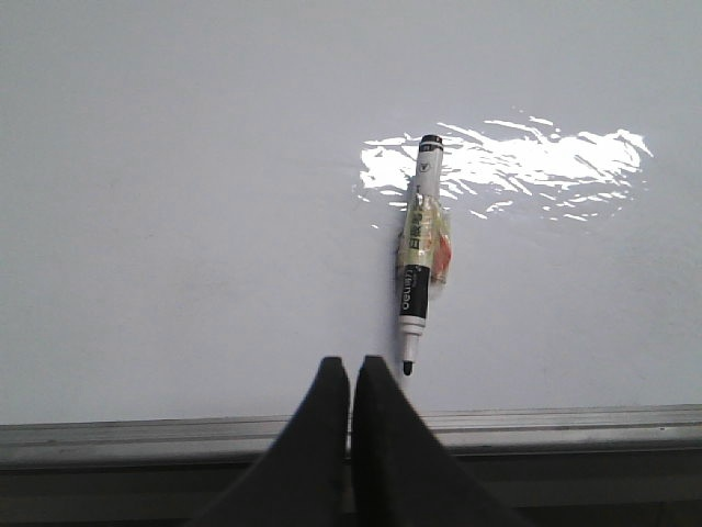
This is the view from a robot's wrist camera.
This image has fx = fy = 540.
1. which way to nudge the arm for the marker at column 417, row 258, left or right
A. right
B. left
A. right
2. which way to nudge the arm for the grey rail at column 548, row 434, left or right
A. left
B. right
B. right
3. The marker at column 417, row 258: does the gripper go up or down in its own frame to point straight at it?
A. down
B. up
A. down
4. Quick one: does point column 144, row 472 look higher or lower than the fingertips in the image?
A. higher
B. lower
B. lower
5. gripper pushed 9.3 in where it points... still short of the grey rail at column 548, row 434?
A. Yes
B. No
B. No
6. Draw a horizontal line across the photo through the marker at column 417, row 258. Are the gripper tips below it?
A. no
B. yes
B. yes
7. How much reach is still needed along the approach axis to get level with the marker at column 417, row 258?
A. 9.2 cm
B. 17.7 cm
B. 17.7 cm
